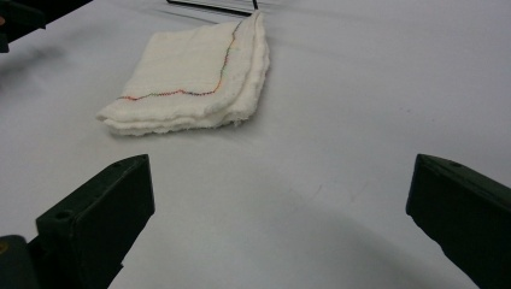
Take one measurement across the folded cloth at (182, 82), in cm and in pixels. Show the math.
Actual size ~ 14.6 cm
Edge pixels: (111, 103), (269, 58)
Size in the image = sqrt((269 - 111)**2 + (103 - 58)**2) = 164 px
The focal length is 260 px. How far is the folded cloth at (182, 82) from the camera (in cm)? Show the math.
Depth = focal length * actual size / size in the image = 260 * 14.6 / 164 = 23.1 cm
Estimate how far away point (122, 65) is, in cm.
31.3
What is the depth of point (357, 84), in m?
0.196
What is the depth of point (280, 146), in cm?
17.6
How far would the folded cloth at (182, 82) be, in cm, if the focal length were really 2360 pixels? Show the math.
Depth = focal length * actual size / size in the image = 2360 * 14.6 / 164 = 210.1 cm
